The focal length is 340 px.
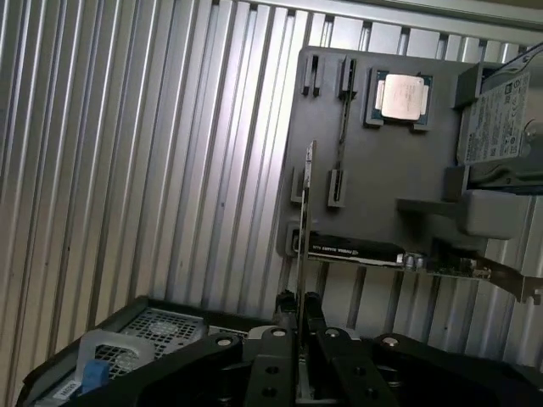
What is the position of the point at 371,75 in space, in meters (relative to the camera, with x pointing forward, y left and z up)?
(0.332, -0.100, 0.132)

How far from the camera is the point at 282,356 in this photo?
9.2 centimetres

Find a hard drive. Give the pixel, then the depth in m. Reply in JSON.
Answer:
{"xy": [501, 119], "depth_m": 0.265}

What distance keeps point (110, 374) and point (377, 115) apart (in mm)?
311

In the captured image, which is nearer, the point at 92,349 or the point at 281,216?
the point at 92,349

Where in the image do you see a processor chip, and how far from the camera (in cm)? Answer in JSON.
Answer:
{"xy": [403, 97], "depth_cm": 32.4}

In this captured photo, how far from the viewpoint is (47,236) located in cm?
35.6

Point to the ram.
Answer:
(305, 212)

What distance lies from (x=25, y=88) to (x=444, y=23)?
448mm

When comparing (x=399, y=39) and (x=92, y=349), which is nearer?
(x=92, y=349)

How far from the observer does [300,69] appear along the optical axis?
0.342 m

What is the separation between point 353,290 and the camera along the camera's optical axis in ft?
1.157

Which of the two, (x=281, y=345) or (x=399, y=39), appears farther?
(x=399, y=39)

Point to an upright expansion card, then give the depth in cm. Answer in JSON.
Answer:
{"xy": [355, 249], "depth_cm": 27.2}

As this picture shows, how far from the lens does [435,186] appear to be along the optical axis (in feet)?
1.107

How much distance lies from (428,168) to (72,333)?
16.31 inches

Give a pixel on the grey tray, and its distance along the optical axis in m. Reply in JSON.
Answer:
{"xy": [382, 170], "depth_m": 0.339}

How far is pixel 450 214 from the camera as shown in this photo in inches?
8.88

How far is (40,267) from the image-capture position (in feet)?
1.173

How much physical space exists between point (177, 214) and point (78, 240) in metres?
0.112

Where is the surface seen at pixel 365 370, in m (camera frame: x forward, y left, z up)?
(0.084, -0.024, -0.041)

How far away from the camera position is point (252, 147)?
34.7 cm
